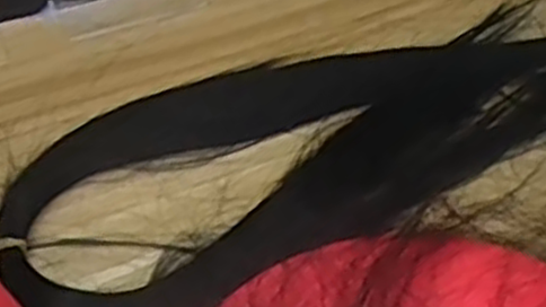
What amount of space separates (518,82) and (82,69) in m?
0.224

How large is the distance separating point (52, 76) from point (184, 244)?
0.139 m

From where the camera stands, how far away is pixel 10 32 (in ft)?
1.526

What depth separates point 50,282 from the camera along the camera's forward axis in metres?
0.344

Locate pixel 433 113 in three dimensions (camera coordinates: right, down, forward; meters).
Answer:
(0.077, -0.019, 0.404)

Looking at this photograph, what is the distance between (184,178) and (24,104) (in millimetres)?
100

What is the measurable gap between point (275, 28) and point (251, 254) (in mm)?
155

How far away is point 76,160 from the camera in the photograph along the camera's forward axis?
15.63 inches

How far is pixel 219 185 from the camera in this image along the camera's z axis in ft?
1.248

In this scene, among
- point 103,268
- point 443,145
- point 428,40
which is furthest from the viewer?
point 428,40

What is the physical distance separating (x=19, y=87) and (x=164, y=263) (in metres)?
0.146

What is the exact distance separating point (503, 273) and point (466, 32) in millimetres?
264

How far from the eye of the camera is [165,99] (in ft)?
1.388

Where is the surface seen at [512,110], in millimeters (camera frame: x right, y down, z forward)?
(116, -21, 407)

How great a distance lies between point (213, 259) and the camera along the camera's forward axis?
0.353 metres

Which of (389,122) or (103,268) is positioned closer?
(103,268)

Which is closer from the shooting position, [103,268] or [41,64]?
[103,268]

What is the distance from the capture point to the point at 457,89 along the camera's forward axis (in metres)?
0.414

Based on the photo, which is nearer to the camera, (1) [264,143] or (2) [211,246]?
(2) [211,246]

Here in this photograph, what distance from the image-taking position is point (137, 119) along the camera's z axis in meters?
0.414

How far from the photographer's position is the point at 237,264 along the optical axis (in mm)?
351

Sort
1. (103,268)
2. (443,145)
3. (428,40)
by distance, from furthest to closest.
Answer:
(428,40) → (443,145) → (103,268)

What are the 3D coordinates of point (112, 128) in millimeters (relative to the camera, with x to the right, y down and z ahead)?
(-77, -12, 411)
